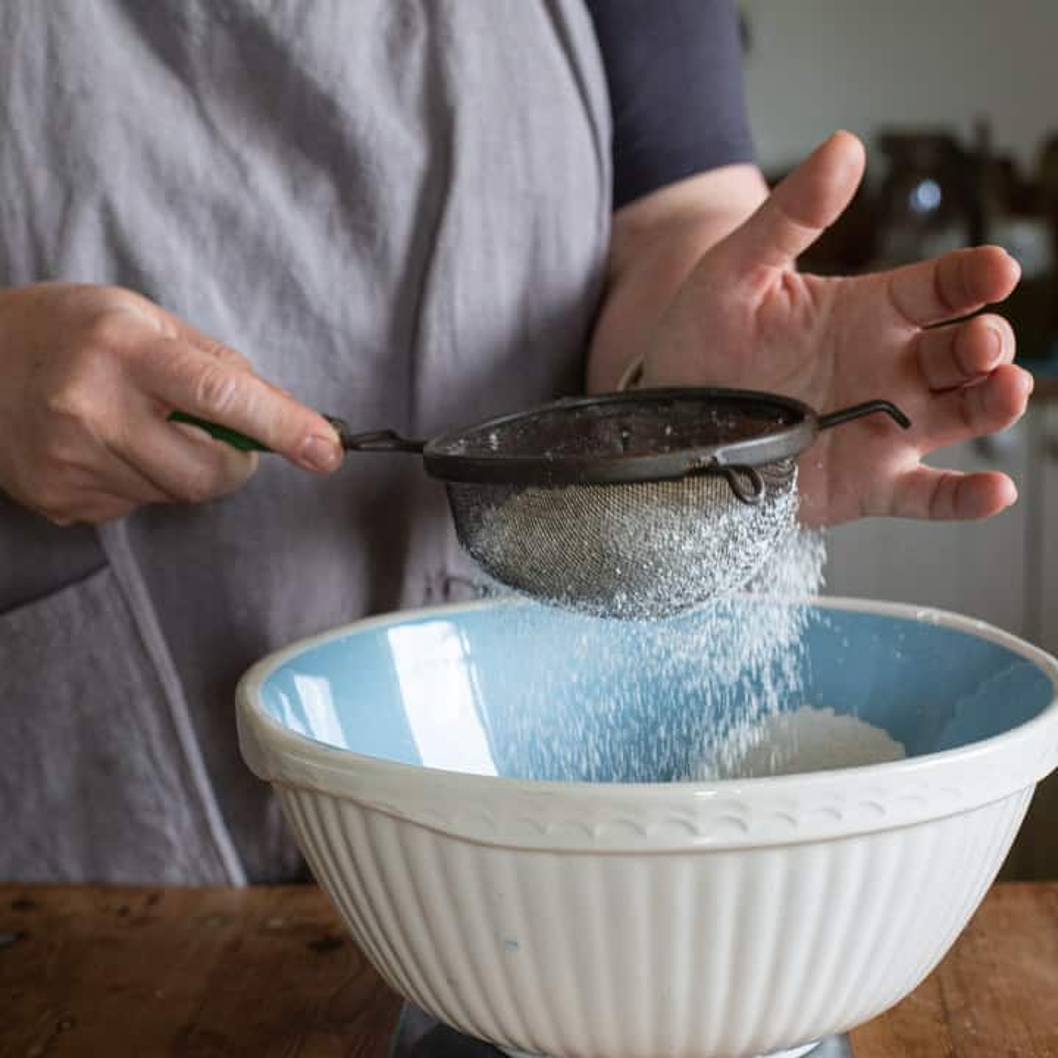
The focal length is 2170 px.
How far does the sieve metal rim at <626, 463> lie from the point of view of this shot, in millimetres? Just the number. 737
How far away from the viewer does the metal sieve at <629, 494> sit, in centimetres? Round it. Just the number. 76
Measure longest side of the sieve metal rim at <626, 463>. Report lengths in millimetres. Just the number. 135
